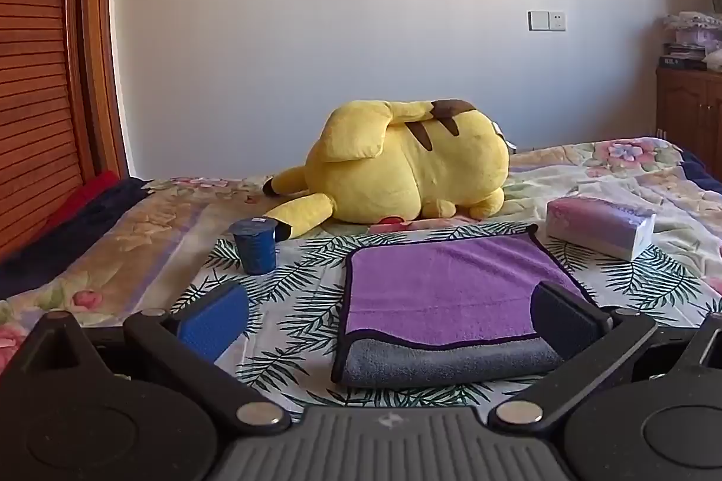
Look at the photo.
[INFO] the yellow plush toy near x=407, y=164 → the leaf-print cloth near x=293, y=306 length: 36.6 centimeters
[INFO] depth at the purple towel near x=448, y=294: 50.1 centimeters
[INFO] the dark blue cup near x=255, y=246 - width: 5.5 centimeters
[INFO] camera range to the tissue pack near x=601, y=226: 56.7 centimeters
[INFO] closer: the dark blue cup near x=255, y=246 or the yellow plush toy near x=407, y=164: The dark blue cup
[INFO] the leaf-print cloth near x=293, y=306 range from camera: 50.3 centimeters
